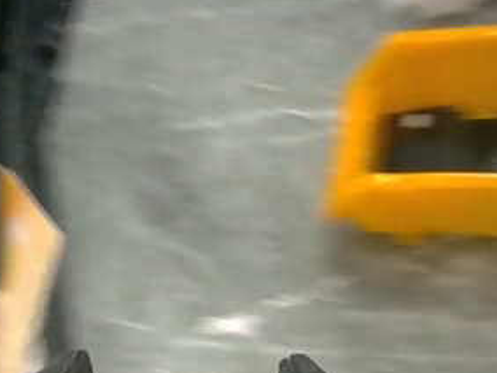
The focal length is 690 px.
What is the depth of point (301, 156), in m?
0.54
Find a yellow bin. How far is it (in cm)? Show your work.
Location: (487, 72)
Edges: (482, 27), (482, 235)
Span in the image = 235 - 27 = 208 px
True span ≈ 13.1 cm
Distance = focal length · true span / span in the image = 690 · 13.1 / 208 = 43.5 cm
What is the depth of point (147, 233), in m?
0.55
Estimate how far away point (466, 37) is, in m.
0.44
